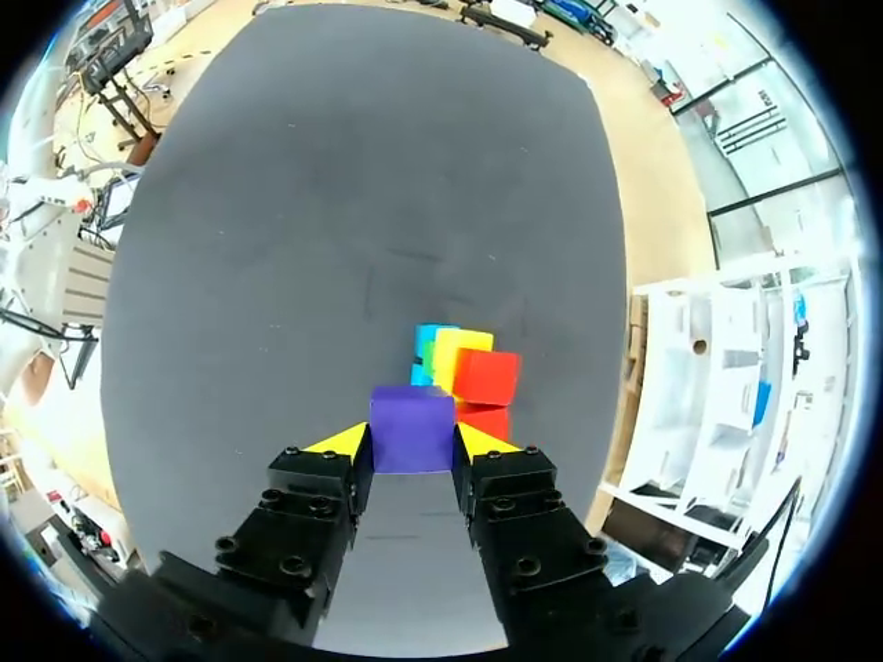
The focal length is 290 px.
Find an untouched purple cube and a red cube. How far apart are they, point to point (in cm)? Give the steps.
Untouched purple cube: pixel (411, 417), depth ≈ 10.8 cm
Red cube: pixel (486, 378), depth ≈ 15.9 cm
Difference across the image ≈ 4.0 cm
Depth difference = 15.9 - 10.8 = 5.1 cm
Straight-line distance = √(difference across the image² + depth difference²) = √(4.0² + 5.1²) = 6.5 cm
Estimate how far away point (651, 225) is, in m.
1.41
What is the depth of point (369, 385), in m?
0.26
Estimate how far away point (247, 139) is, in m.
0.24
